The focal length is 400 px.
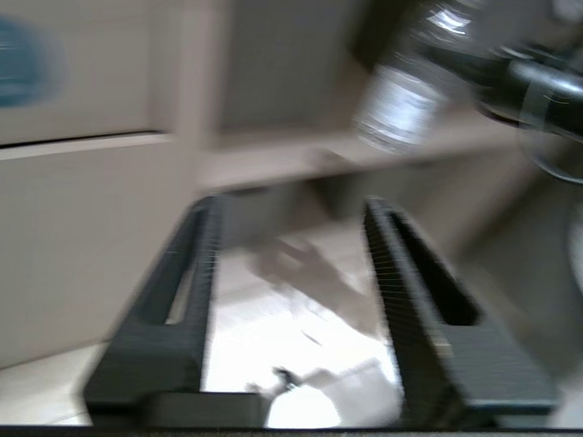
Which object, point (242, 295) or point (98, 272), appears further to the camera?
point (242, 295)

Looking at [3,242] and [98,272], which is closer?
[3,242]

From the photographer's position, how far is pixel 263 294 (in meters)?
0.976

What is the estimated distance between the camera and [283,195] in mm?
837

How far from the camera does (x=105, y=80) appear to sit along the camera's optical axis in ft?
1.262

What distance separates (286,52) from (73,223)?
1.242 feet

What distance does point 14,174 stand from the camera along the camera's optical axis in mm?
401

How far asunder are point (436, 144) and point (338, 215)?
0.425 m

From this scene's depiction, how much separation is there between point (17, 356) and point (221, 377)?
1.322 ft

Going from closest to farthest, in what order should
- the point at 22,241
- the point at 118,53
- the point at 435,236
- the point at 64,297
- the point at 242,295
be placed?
the point at 118,53 < the point at 22,241 < the point at 64,297 < the point at 242,295 < the point at 435,236

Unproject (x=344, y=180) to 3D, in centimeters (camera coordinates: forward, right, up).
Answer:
(108.0, 13.9, 10.2)

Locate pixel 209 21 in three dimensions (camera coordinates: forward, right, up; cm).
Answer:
(38.3, -8.1, 19.3)

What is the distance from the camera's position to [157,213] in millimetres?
547

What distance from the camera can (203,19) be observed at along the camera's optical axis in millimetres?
379

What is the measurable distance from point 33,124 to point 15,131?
19 millimetres

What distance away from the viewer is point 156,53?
15.16 inches

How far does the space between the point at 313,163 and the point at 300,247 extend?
0.424 metres

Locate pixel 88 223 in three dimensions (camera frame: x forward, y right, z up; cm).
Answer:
(50.3, -26.8, -0.7)

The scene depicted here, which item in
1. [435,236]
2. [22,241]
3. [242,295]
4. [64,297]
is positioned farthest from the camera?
[435,236]

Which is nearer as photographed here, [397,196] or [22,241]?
[22,241]

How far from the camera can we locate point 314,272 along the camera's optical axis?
41.43 inches

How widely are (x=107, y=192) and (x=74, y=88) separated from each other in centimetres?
14.2

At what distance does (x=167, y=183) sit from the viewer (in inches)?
20.20
